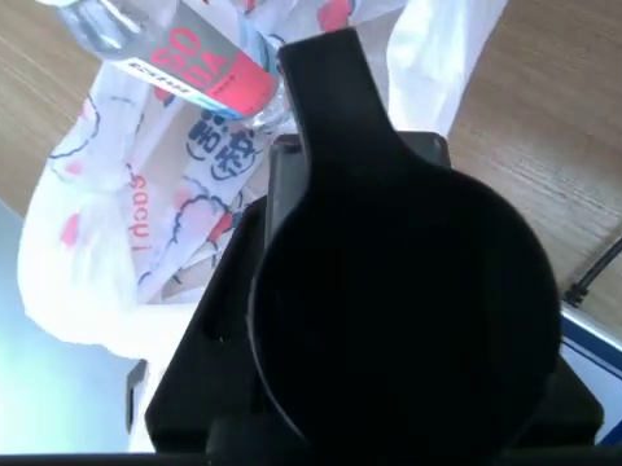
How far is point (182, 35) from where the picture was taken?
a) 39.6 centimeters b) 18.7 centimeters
b
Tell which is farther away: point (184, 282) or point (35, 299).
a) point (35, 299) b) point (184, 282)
b
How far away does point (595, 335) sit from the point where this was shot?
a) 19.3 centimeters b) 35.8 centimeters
a
